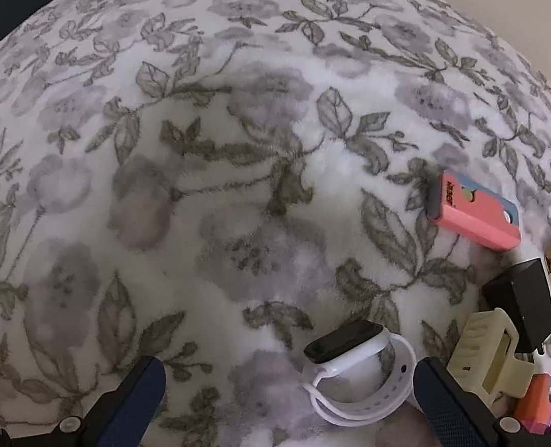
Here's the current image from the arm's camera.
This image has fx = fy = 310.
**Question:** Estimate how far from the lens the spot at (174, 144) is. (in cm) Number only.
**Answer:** 19.6

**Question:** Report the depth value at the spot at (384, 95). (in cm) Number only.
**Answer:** 22.4

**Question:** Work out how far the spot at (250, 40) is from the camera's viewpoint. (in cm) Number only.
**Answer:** 24.4

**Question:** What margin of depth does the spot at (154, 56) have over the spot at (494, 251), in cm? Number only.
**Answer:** 5.3

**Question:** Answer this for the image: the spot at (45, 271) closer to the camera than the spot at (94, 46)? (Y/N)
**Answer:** Y

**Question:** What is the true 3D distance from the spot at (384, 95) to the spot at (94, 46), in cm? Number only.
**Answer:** 28.6

